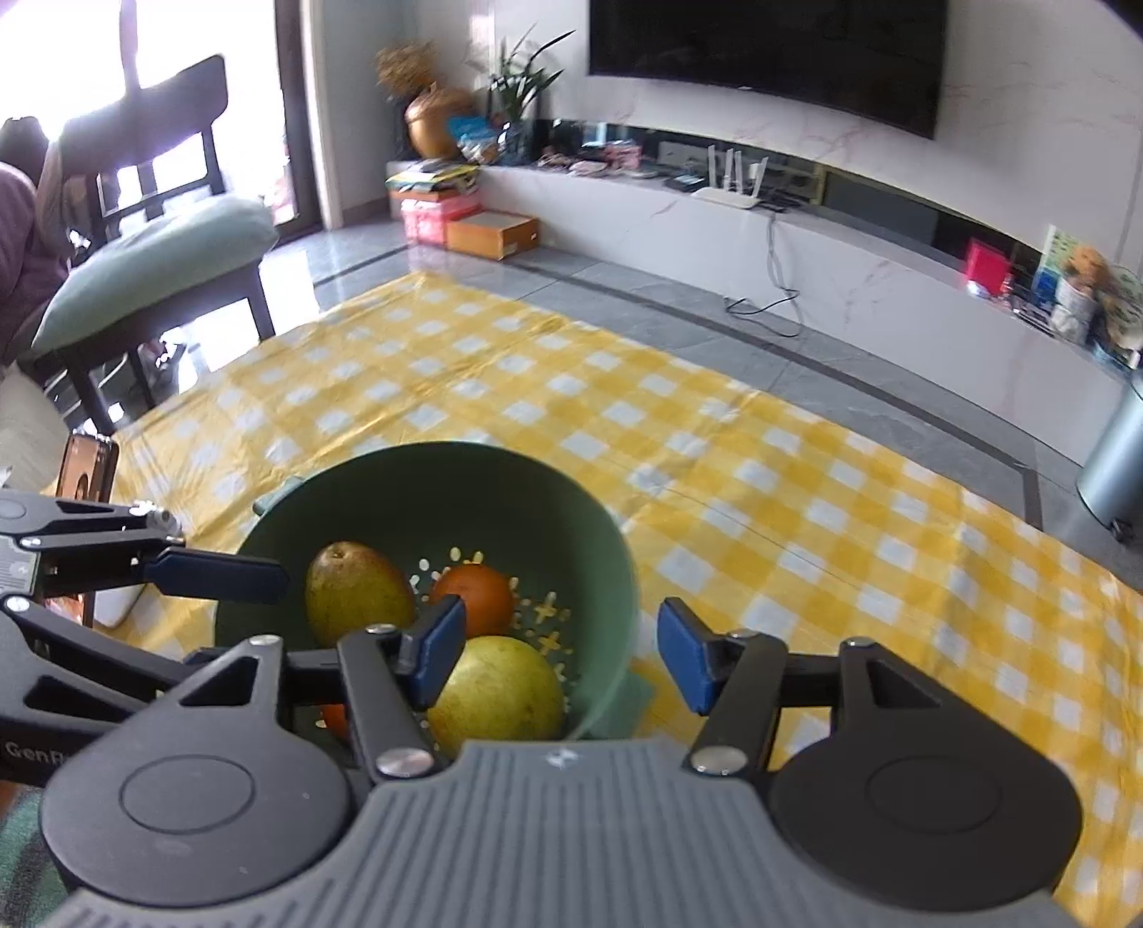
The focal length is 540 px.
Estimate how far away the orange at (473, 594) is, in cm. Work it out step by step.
Actual size ≈ 4.4 cm
Opposite edges: (447, 570), (508, 627)
Size in pixels = √((508 - 447)² + (627 - 570)²) = 83 px
Distance = focal length · actual size / size in pixels = 540 · 4.4 / 83 = 28.6 cm
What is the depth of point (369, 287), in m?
1.698
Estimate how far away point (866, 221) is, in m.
1.376
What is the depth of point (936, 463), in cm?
104.9
